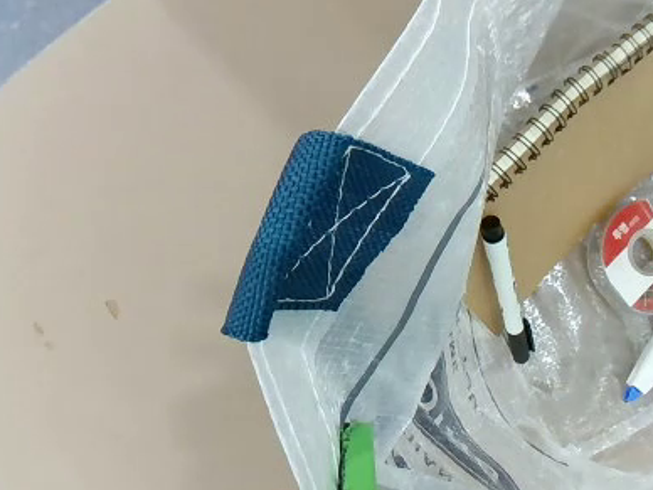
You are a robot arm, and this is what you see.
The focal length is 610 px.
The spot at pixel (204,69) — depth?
About 387mm
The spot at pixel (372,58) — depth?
About 377mm
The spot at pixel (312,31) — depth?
About 382mm
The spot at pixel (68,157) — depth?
About 392mm
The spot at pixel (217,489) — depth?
About 364mm
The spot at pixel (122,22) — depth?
About 397mm
